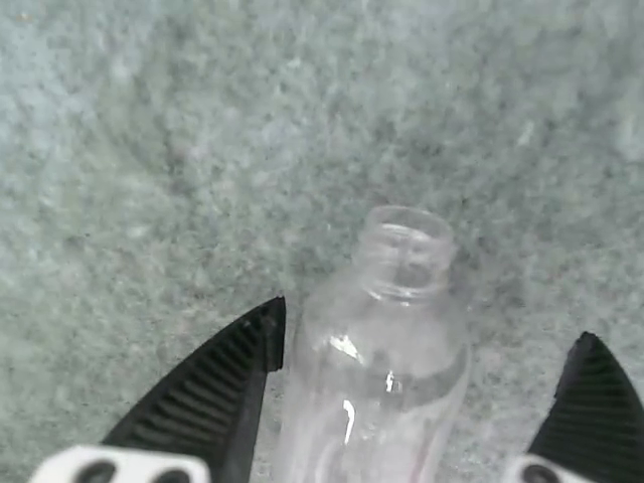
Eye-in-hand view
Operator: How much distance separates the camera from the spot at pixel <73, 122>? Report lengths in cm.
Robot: 10.7 cm
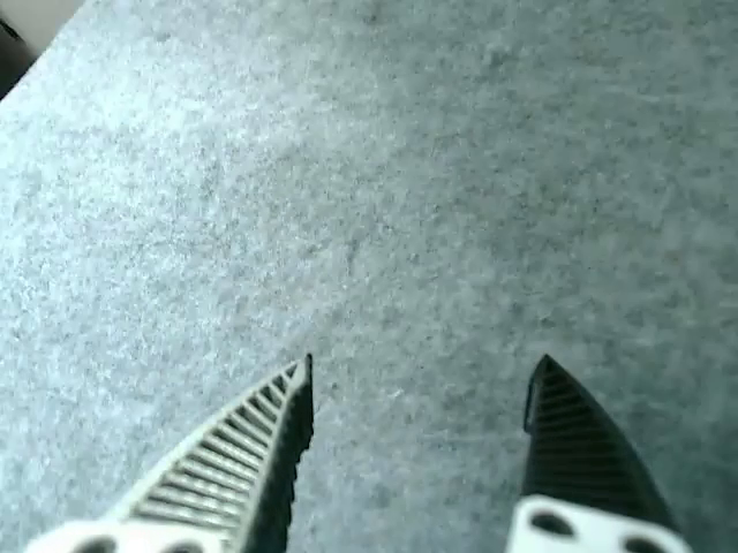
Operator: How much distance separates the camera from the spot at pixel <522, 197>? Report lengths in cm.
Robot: 19.2 cm
